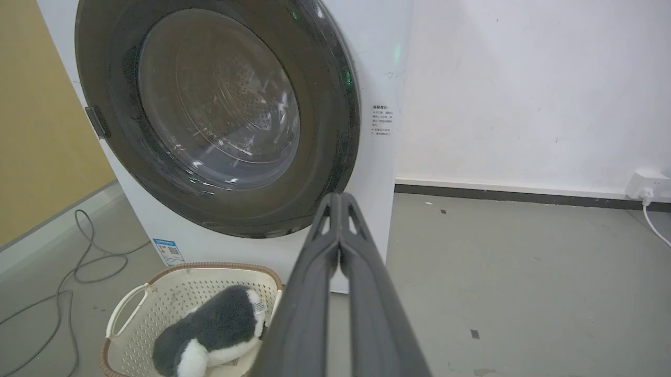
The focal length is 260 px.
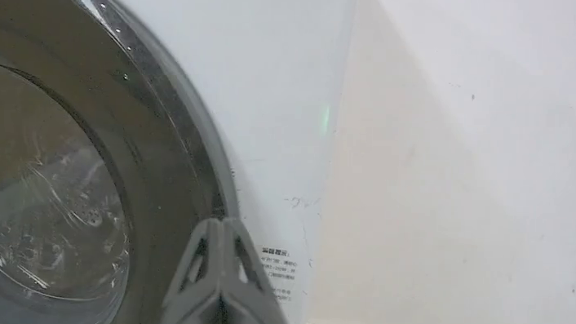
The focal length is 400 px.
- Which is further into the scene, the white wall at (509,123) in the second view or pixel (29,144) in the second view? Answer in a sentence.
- The farther one is the white wall at (509,123) in the second view.
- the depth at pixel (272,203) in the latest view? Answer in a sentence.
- It's 313 mm away.
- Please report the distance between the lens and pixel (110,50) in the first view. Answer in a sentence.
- It's roughly 394 mm from the lens.
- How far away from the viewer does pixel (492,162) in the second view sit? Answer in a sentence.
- That's 824 mm.
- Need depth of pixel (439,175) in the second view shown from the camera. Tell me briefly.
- About 834 mm from the camera.
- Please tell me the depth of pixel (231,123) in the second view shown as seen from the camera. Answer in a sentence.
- Its depth is about 302 mm.
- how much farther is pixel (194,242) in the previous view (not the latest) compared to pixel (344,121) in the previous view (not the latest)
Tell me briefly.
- Around 288 mm deeper.
